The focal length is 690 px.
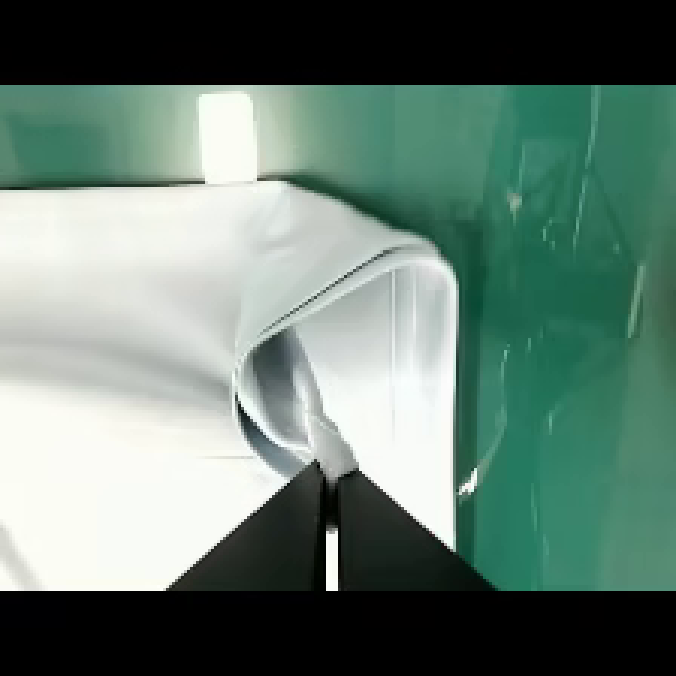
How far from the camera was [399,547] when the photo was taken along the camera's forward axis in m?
0.12

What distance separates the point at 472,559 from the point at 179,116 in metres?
0.21

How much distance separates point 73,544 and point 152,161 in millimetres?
174

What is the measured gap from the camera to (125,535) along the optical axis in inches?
12.03

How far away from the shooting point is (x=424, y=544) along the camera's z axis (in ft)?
0.40

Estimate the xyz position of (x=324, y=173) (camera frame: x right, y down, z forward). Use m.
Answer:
(0.011, -0.069, 0.237)

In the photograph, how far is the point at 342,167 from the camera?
0.772 feet

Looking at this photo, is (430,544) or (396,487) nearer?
(430,544)

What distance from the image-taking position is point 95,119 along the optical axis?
24.4 cm

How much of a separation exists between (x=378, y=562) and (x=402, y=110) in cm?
16.1

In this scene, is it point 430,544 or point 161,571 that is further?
point 161,571

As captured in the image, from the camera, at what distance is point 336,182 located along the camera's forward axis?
23.7cm

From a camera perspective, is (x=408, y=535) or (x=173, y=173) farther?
(x=173, y=173)

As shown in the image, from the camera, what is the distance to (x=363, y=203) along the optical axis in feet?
0.78

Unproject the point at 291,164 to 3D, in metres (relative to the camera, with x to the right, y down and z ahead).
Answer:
(-0.001, -0.073, 0.238)

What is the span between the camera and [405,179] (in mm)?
233

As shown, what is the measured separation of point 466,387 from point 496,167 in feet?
0.26

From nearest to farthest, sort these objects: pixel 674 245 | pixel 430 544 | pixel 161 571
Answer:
1. pixel 430 544
2. pixel 674 245
3. pixel 161 571

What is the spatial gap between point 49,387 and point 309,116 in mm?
145

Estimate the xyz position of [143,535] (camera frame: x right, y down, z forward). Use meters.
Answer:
(-0.065, 0.070, 0.303)

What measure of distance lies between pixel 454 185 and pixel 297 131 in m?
0.06

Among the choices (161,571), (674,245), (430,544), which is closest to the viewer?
(430,544)

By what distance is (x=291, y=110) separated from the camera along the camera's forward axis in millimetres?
231
